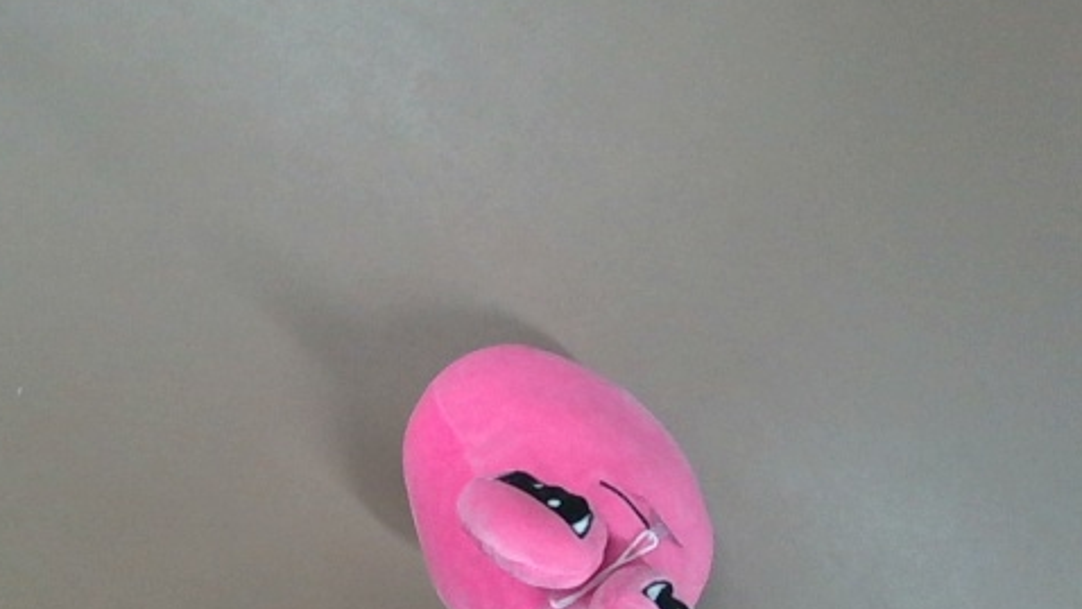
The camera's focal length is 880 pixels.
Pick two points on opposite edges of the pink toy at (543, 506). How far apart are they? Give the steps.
True size ≈ 17.0 cm
Edges: (406, 442), (706, 582)
Size in the image = √((706 − 406)² + (582 − 442)²) = 331 px
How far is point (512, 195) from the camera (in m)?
0.512
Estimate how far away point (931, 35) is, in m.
0.489
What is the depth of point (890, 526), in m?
0.537
